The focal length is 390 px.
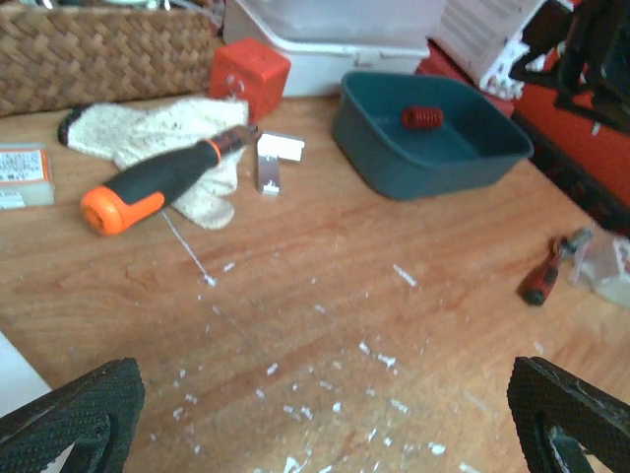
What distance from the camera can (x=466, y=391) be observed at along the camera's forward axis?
294 millimetres

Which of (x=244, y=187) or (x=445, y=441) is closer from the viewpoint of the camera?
(x=445, y=441)

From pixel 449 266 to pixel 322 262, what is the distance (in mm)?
136

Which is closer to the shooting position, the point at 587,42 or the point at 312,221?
the point at 587,42

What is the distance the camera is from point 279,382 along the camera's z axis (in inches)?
9.86

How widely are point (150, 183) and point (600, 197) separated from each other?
63.5 centimetres

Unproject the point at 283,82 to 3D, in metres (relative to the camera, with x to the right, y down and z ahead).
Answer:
(-0.042, -0.176, 0.425)

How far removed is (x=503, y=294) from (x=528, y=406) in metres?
0.33

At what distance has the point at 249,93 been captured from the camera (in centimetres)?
39.0

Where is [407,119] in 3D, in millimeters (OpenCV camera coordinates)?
(115, -164, 517)

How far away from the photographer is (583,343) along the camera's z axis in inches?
14.76

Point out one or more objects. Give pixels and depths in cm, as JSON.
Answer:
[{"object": "bin", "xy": [394, 167], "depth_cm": 37.7}, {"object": "orange-handled screwdriver", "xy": [158, 186], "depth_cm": 27.2}, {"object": "red cube", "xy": [248, 74], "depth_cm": 37.8}, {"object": "wicker basket", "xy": [98, 54], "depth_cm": 31.2}, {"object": "white glove", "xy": [149, 133], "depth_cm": 33.8}, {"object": "white lidded box", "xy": [325, 39], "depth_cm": 43.2}]

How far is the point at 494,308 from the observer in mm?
363

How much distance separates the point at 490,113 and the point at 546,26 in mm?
160

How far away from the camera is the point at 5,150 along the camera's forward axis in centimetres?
26.9

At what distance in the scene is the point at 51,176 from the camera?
0.948 feet

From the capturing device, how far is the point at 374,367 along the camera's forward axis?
0.28m

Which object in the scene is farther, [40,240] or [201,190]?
[201,190]
